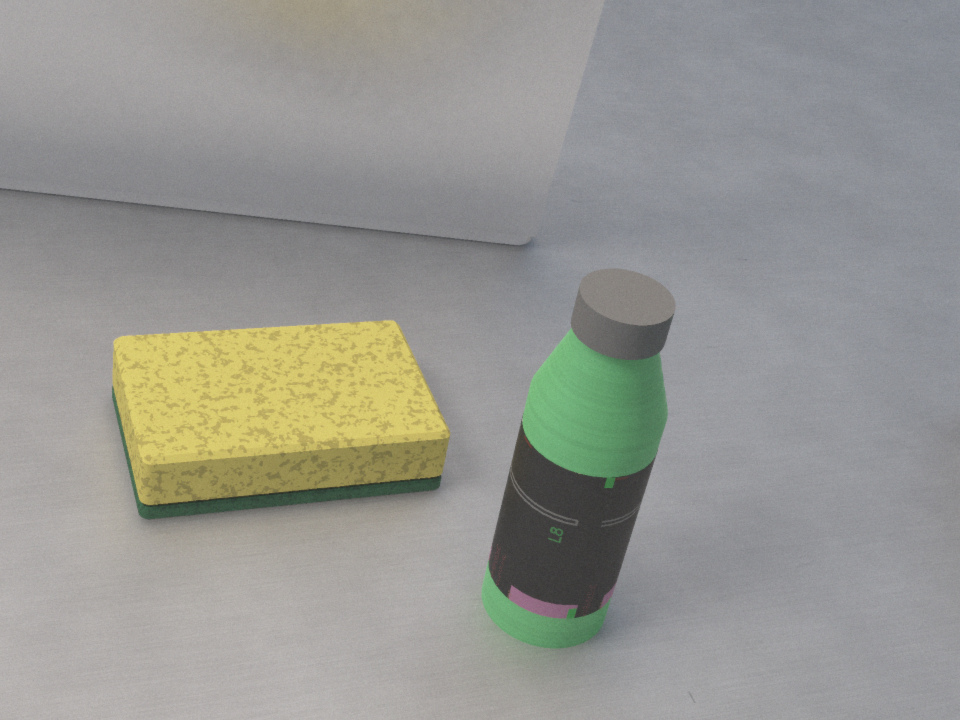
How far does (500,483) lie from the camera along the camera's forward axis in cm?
58.1

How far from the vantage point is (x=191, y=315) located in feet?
2.081

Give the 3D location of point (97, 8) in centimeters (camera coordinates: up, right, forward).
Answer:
(14.3, -15.6, 61.1)

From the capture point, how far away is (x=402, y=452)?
1.812 feet

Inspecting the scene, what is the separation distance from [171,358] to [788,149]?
431 millimetres

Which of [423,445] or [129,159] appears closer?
[423,445]

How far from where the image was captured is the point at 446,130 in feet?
2.181

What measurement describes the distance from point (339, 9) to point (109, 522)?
230 mm

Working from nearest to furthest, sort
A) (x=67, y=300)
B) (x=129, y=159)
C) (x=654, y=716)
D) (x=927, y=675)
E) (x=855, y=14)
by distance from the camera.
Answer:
(x=654, y=716) < (x=927, y=675) < (x=67, y=300) < (x=129, y=159) < (x=855, y=14)

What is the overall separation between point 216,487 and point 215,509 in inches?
0.42

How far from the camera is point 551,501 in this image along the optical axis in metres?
0.480

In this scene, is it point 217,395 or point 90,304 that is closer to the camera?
point 217,395

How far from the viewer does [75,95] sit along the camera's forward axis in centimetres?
64.5

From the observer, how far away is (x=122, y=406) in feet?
1.820

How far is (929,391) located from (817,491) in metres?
0.106

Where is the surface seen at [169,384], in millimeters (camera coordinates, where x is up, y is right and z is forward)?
(-9, -114, 550)

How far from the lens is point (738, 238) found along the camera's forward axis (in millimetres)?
765
